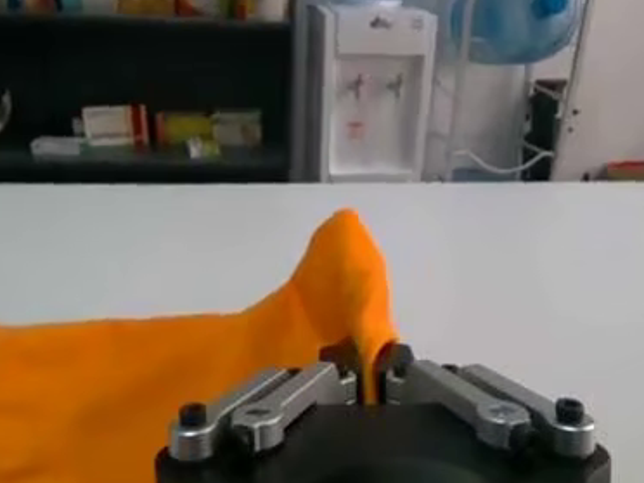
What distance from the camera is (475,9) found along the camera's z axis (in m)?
1.48

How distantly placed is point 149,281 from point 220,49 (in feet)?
4.62

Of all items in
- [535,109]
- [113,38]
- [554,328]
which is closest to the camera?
[554,328]

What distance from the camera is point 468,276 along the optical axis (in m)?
0.44

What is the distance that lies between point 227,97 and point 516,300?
1.49 m

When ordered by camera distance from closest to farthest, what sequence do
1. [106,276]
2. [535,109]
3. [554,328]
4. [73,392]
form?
1. [73,392]
2. [554,328]
3. [106,276]
4. [535,109]

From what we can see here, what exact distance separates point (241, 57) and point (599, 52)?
1.18 metres

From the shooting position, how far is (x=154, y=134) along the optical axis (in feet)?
5.67

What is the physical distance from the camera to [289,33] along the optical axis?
1570 millimetres

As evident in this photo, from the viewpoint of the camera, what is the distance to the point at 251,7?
1.47 metres

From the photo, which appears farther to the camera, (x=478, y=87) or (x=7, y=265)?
(x=478, y=87)

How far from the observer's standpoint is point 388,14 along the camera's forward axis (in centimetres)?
138.6

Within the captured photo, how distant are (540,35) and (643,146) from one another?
0.94 meters

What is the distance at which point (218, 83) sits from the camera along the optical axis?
5.657 ft

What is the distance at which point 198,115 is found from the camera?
1709 mm

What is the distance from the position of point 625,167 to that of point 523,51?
2.851 ft

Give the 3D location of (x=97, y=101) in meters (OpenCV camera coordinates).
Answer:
(-0.675, -0.422, 1.711)

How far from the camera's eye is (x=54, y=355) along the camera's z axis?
0.995 ft

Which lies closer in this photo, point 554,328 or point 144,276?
point 554,328

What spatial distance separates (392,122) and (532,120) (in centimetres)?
58.6

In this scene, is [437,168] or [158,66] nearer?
[158,66]

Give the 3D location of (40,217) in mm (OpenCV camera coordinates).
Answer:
(-245, -21, 499)

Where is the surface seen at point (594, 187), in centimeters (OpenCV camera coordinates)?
(29.4, -5.8, 60.7)
